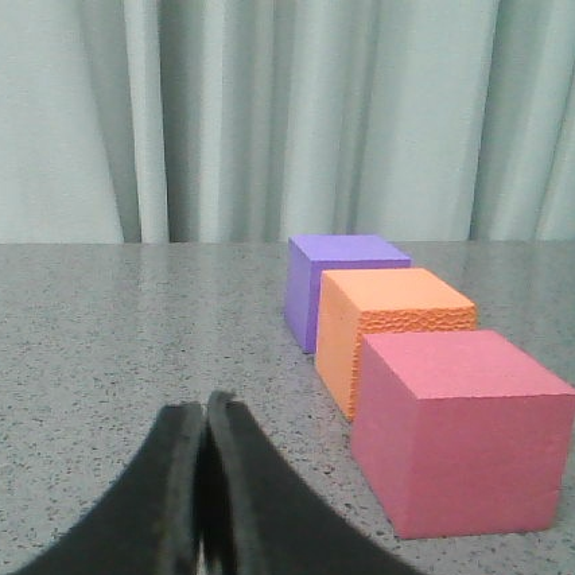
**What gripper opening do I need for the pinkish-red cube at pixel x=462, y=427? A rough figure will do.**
Around 9 cm

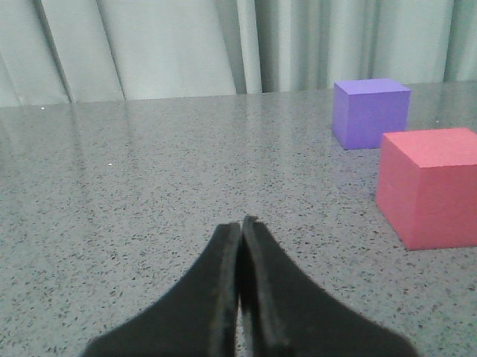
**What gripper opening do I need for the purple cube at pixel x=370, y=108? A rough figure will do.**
Around 8 cm

